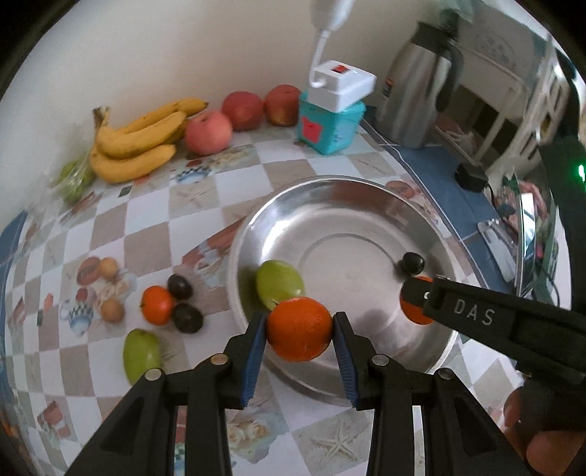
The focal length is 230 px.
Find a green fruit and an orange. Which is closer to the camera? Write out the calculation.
Green fruit: at (279, 281), depth: about 17.8 cm
Orange: at (300, 326), depth: about 10.3 cm
Comparison: 10.3 < 17.8
Closer to the camera: orange
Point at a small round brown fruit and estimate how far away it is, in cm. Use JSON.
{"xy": [108, 266], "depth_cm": 18.2}
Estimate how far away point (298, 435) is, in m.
0.146
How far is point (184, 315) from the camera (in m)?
0.166
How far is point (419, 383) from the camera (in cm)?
6.4
